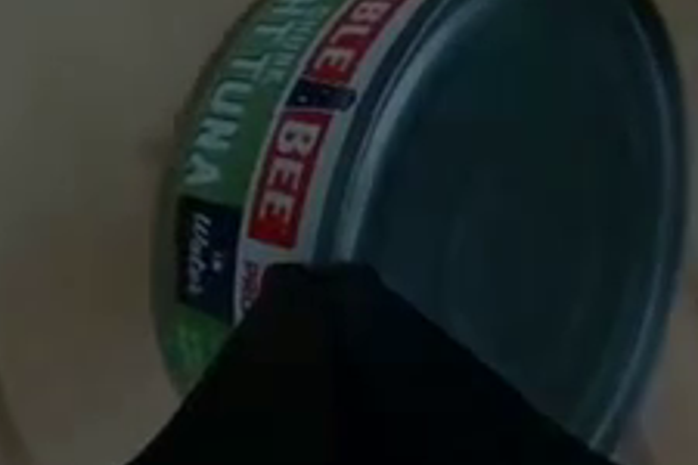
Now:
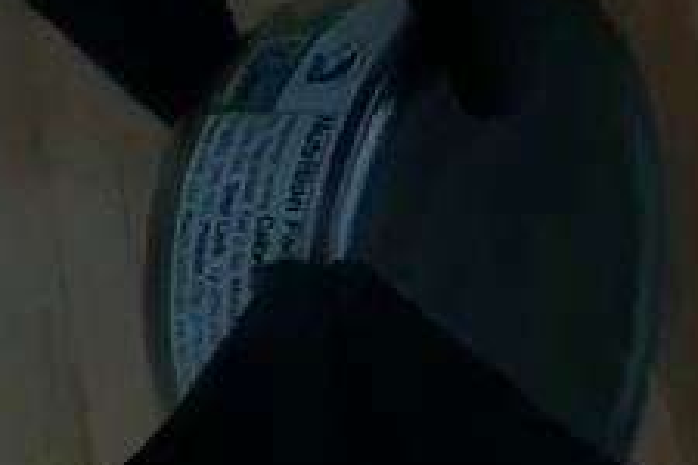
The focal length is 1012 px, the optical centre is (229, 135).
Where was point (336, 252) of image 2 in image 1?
on the gripper
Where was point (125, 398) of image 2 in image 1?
out of view
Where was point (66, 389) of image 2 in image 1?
out of view
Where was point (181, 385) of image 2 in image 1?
on the gripper
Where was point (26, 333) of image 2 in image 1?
out of view
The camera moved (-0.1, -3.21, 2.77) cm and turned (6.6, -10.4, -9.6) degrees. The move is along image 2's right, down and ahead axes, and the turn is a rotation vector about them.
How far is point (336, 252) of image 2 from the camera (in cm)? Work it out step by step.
In image 1: it moves with the camera, so can't triangulate
Depth by eye ~ 10.9 cm
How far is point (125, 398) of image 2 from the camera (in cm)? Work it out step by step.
In image 1: out of view, so can't triangulate
Depth by eye ~ 19.6 cm
